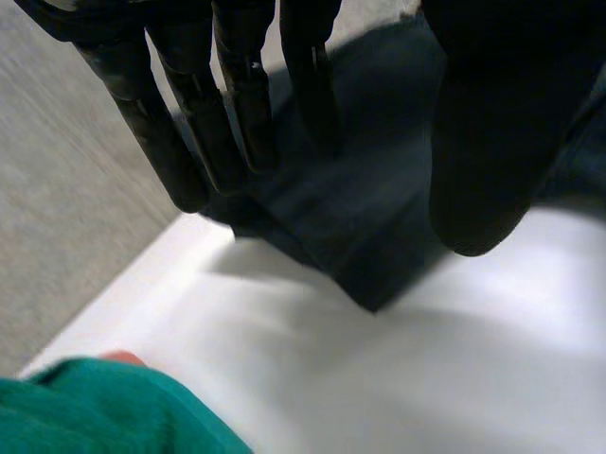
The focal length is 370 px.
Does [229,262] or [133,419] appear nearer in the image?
[133,419]

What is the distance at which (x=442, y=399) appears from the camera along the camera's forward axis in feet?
0.413

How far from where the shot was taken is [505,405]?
0.114 meters

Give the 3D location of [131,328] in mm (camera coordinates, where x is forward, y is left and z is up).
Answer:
(335, 156, -89)

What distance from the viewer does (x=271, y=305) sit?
0.738 feet

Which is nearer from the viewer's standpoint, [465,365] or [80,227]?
[465,365]

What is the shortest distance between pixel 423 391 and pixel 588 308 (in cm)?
6.4

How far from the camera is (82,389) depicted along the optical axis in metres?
0.192

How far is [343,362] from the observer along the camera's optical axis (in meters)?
0.162

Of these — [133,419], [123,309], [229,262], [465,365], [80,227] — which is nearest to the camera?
[465,365]

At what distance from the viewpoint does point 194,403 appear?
0.181m

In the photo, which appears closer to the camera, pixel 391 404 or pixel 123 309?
pixel 391 404

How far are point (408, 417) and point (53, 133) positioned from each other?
0.534 m

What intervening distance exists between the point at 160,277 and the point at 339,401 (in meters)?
0.296

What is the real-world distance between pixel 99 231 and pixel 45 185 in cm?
8.5

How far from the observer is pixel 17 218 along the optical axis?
45.1 cm

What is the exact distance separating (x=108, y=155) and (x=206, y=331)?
1.253ft

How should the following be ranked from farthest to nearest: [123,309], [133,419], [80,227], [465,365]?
[80,227] → [123,309] → [133,419] → [465,365]

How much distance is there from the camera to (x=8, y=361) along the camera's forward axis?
44.3 cm

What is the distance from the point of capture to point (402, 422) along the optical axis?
0.419ft

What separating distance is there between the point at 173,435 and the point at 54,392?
0.192ft

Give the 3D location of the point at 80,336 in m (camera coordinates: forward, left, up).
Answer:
(0.419, 0.253, -0.121)

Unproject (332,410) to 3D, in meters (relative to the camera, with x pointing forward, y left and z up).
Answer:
(0.148, -0.012, -0.072)
